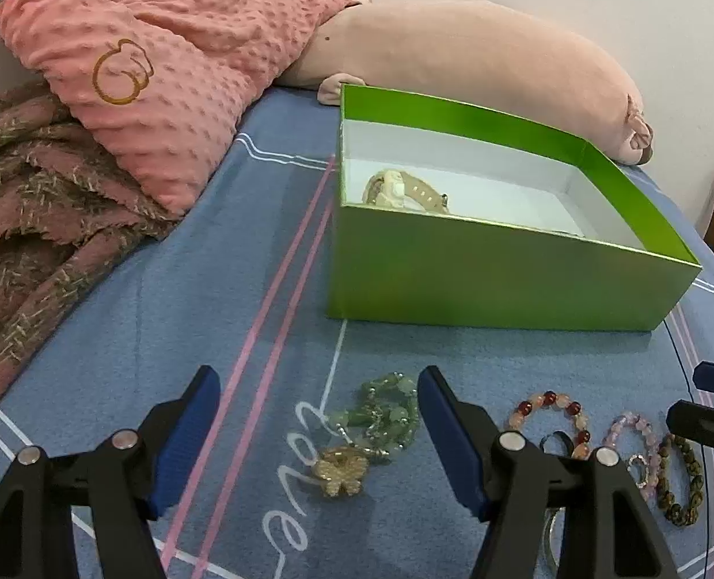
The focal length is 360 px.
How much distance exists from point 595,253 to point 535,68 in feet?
1.333

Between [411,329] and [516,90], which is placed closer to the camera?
[411,329]

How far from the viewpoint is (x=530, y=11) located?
491 millimetres

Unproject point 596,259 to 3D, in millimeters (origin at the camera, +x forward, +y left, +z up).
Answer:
(158, -130, 15)

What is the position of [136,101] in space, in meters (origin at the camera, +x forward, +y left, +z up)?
(0.173, 0.140, 0.123)

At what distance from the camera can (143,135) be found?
0.605ft

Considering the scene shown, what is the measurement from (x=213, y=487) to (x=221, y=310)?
95 mm

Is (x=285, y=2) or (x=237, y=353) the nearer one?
(x=237, y=353)

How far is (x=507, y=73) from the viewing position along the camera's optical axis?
398 millimetres

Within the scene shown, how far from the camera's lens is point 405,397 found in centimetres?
15.6

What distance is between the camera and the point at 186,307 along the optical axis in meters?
0.177

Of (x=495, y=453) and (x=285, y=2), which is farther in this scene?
(x=285, y=2)

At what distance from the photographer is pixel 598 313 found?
193mm

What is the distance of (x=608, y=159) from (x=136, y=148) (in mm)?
412

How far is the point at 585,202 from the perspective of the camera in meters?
0.317

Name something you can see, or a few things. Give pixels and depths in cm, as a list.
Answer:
- pink pillow [156, 87]: 18.5 cm
- green box [490, 276]: 16.6 cm
- blue bedspread [213, 317]: 17.7 cm

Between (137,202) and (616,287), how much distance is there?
31.2 cm

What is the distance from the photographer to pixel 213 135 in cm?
24.4
